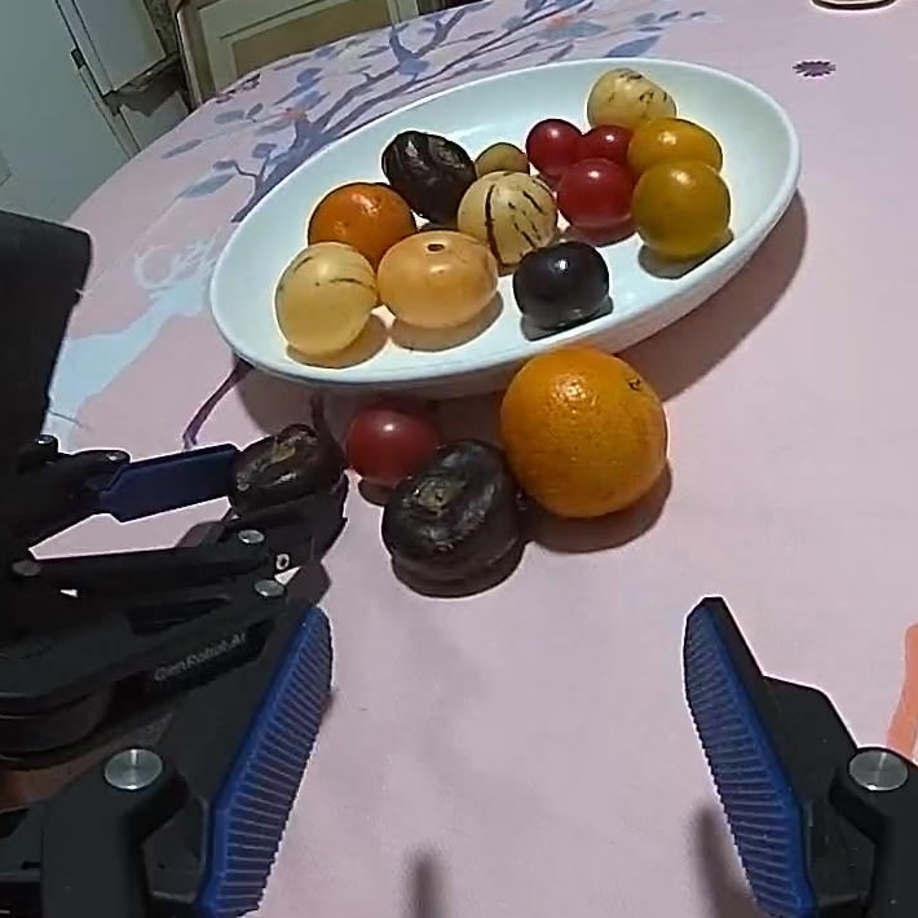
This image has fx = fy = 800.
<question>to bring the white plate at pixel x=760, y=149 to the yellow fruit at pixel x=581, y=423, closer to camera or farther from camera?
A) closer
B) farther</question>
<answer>A)</answer>
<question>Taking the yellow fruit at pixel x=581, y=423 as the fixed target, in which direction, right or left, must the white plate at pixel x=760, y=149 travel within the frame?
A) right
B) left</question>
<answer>B)</answer>
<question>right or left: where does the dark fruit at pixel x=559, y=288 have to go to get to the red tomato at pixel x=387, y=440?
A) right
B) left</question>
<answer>B)</answer>
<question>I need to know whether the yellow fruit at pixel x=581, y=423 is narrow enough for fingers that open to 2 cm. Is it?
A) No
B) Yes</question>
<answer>A)</answer>
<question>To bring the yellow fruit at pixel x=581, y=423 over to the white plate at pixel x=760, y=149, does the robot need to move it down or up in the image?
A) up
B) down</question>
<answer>A)</answer>
